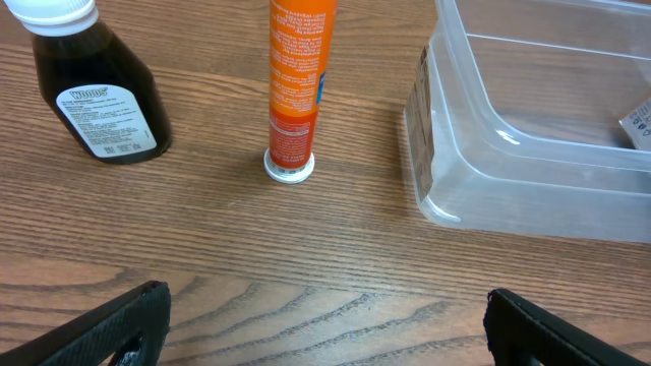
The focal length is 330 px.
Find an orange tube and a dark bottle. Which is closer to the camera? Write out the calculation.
Orange tube: at (301, 26), depth ≈ 12.6 cm
Dark bottle: at (96, 80), depth ≈ 15.6 cm
Comparison: 12.6 < 15.6
Closer to the camera: orange tube
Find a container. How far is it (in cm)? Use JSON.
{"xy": [530, 166], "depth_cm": 15.6}
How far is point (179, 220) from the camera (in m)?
0.197
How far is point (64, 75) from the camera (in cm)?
15.0
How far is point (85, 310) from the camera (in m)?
0.165
